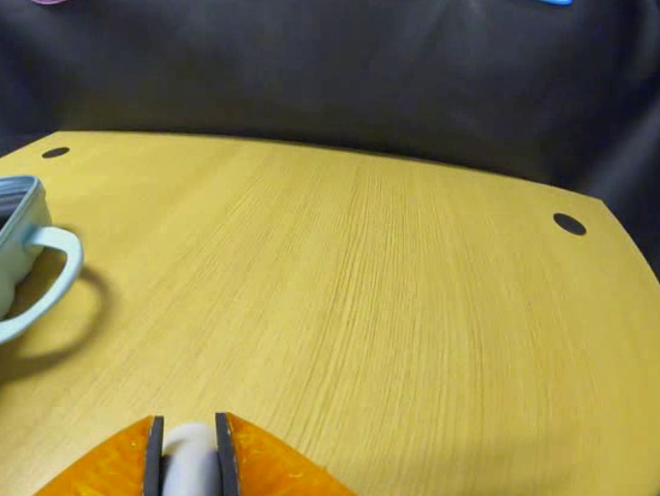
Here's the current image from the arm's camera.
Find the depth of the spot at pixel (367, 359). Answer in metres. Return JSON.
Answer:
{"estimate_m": 0.272}
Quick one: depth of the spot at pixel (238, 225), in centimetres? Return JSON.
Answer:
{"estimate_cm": 40.6}
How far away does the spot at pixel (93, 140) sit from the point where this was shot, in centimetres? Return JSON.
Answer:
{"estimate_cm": 63.9}
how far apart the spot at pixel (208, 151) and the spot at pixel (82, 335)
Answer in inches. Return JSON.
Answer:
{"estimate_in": 17.1}
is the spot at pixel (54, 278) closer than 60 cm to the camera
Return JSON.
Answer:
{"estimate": true}
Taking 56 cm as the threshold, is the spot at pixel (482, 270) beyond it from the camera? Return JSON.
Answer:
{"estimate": false}
